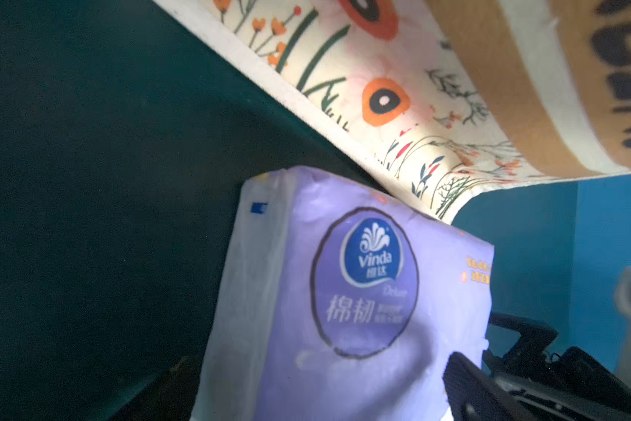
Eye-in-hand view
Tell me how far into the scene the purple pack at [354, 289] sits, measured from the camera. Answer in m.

Roughly 0.083 m from the viewpoint.

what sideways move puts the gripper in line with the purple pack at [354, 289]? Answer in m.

About 0.010 m to the right, I think.

